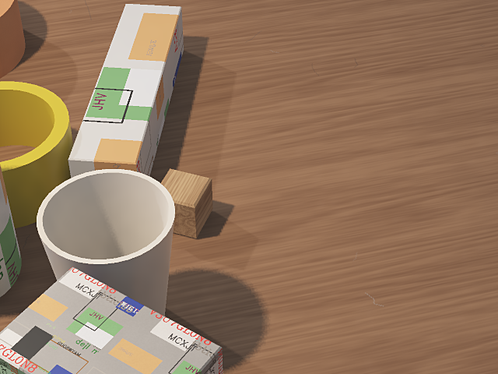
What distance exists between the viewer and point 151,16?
726 millimetres

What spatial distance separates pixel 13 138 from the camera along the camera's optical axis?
26.44 inches

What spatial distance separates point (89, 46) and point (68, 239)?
278 mm

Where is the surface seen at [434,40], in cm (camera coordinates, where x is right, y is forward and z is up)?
(14.9, 77.5, 11.7)

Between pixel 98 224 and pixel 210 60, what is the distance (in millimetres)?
250

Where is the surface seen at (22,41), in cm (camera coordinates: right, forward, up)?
(-17.7, 75.7, 11.4)

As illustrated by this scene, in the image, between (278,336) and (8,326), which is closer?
(8,326)

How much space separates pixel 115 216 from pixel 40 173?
3.32 inches

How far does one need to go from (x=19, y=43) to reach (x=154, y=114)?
160mm

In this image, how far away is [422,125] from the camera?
2.274 feet

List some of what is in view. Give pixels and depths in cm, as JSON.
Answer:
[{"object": "box", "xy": [131, 93], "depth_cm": 65.4}]

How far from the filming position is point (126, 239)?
548mm

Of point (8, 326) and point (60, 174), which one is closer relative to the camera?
point (8, 326)

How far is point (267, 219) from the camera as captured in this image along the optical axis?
24.44 inches

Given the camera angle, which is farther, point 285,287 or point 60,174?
point 60,174

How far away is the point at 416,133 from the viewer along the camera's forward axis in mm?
686

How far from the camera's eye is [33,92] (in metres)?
0.641

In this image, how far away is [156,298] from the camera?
51.6 cm
